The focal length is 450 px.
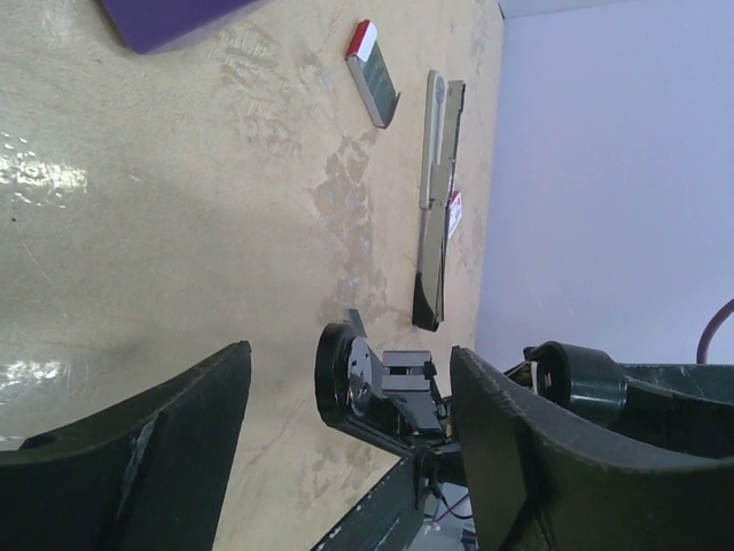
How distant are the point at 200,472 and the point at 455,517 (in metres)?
0.76

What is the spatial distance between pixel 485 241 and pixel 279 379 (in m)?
0.69

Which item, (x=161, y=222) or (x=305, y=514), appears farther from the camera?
(x=305, y=514)

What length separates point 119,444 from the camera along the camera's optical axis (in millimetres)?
70

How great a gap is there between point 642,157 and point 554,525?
893mm

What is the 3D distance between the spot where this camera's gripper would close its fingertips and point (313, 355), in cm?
17.8

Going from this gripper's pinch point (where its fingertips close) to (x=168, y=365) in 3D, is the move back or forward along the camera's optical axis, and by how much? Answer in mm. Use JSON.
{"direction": "forward", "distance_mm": 54}

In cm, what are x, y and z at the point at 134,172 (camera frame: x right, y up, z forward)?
(-9.6, 4.3, 17.8)

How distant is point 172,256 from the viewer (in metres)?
0.20

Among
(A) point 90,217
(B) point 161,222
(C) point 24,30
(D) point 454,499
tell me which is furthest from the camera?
(D) point 454,499

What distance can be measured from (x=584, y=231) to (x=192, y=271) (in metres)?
0.79

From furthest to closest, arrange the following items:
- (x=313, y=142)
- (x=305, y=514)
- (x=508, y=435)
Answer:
(x=305, y=514) → (x=313, y=142) → (x=508, y=435)

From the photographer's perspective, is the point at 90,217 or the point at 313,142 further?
the point at 313,142

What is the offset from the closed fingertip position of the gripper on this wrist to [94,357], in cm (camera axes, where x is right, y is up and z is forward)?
(-9.9, -0.6, 2.2)

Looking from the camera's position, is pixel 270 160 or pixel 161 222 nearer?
pixel 161 222

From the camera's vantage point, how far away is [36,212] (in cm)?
14.7

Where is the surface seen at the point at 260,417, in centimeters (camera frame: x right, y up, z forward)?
(-6.9, -8.3, 26.9)

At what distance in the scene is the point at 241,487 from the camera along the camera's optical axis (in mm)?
258

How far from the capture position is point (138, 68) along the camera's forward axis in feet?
0.57

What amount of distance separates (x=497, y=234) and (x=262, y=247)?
0.71 metres

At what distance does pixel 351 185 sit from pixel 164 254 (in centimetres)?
18.1

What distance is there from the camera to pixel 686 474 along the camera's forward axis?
42 mm

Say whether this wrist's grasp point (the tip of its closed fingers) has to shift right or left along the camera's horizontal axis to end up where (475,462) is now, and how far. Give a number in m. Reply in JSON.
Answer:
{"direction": "right", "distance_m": 0.034}

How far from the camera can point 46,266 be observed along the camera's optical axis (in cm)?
15.1

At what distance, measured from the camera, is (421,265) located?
0.52 metres

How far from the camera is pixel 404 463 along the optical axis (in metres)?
0.52

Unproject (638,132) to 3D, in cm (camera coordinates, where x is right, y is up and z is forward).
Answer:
(47.5, 26.3, 79.6)
